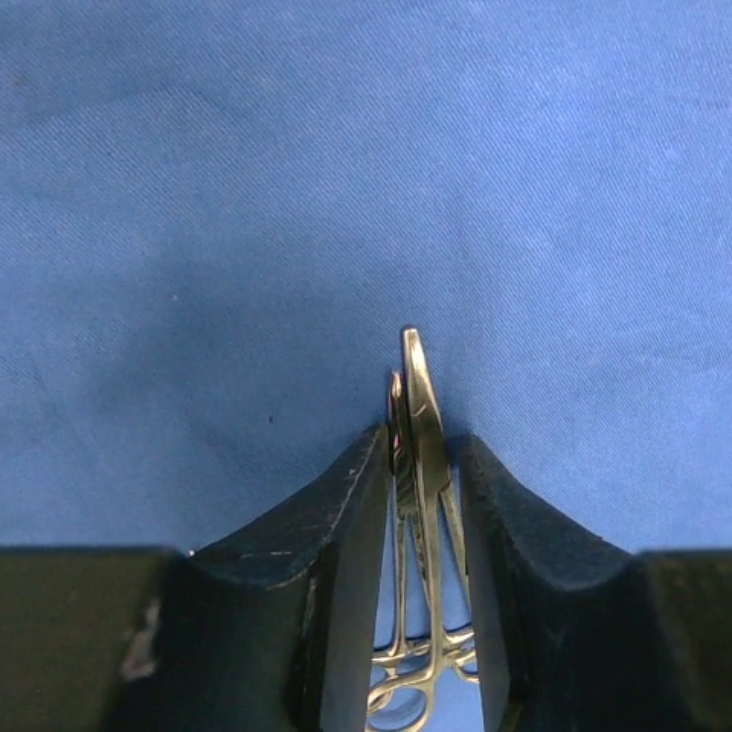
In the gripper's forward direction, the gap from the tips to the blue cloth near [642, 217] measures 1.1 inches.
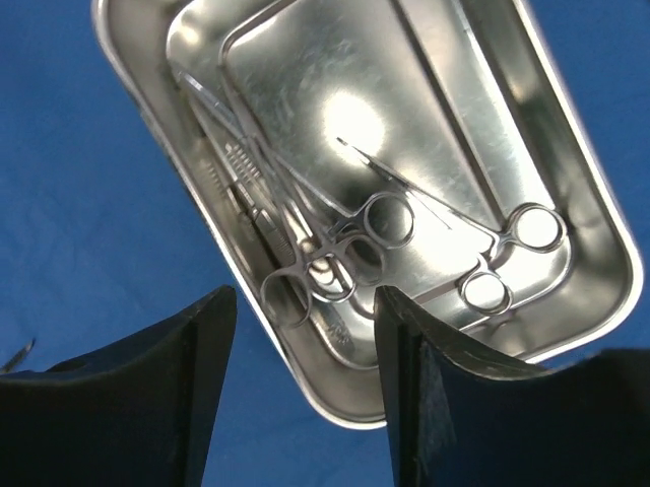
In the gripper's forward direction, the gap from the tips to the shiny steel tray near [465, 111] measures 3.8 inches.
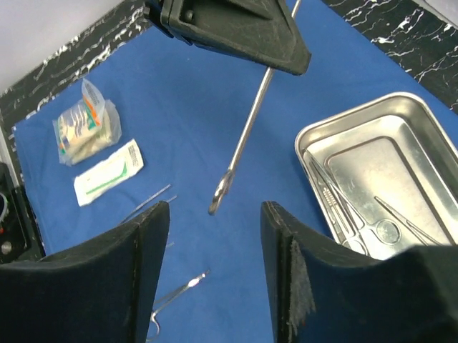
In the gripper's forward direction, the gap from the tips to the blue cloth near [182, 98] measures 12.4 inches.
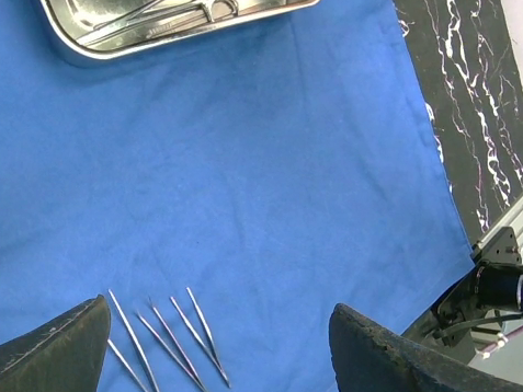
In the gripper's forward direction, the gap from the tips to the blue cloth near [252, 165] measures 8.9 inches.
